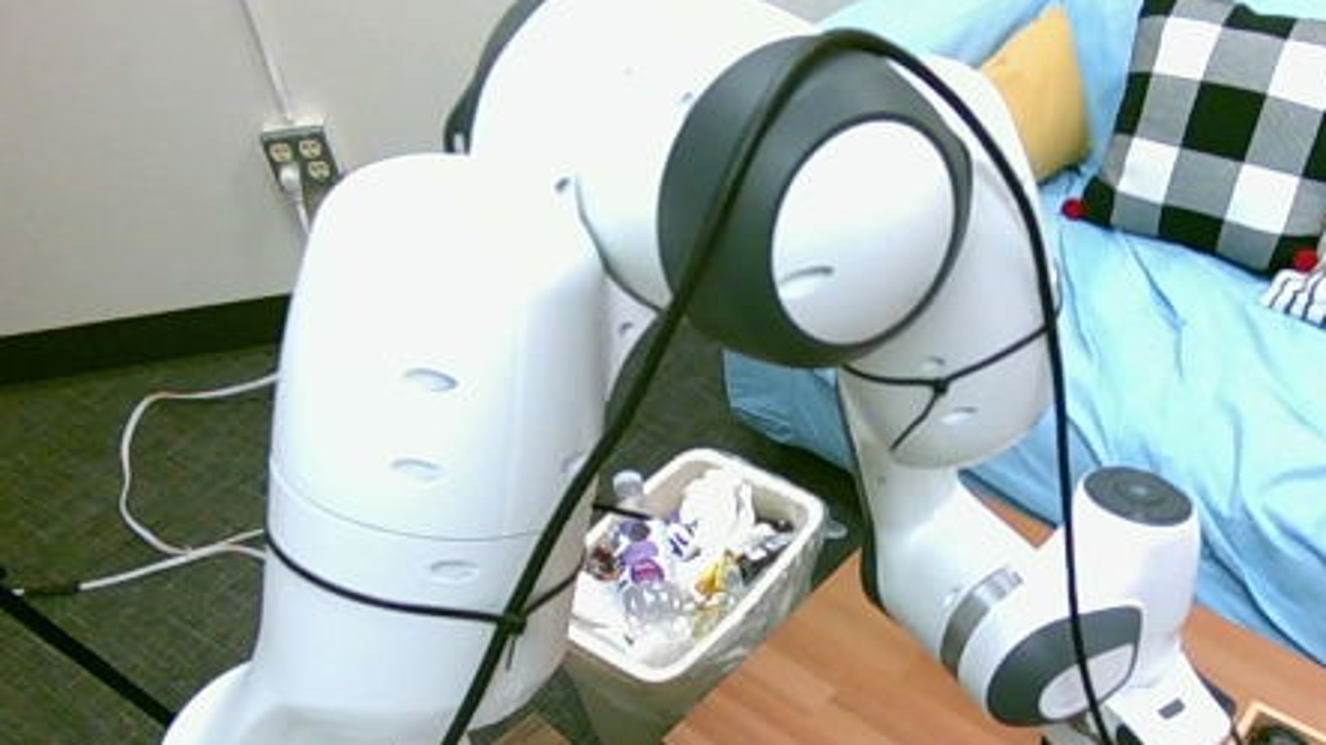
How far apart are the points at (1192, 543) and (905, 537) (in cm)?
17.5
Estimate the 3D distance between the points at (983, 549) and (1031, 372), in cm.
23.4
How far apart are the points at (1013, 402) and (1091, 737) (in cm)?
40.1
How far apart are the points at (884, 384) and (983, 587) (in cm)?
21.8
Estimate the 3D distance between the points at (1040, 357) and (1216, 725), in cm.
36.7
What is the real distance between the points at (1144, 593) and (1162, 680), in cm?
9.6
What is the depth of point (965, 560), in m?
0.724
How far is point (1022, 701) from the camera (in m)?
0.688
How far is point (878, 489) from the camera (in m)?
0.687
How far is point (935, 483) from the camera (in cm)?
71.1
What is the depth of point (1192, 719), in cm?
77.5
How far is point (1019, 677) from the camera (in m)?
0.682
